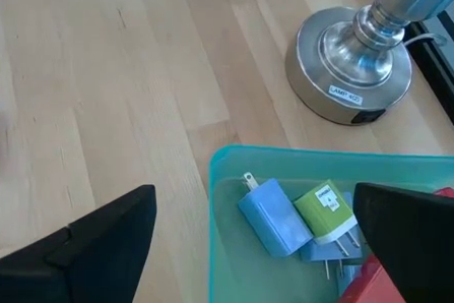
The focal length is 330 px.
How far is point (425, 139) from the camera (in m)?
0.357
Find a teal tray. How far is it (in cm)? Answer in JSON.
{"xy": [228, 166], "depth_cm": 28.1}
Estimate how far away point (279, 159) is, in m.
0.268
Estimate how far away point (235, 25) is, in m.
0.371
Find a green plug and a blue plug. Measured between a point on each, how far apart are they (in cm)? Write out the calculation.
Green plug: at (330, 211), depth: about 24.5 cm
Blue plug: at (272, 217), depth: about 25.2 cm
Gap in the image plane: about 4.2 cm
Depth gap = 25.2 - 24.5 = 0.7 cm
Total distance = sqrt(gap in the image plane^2 + depth gap^2) = sqrt(4.2^2 + 0.7^2) = 4.3 cm
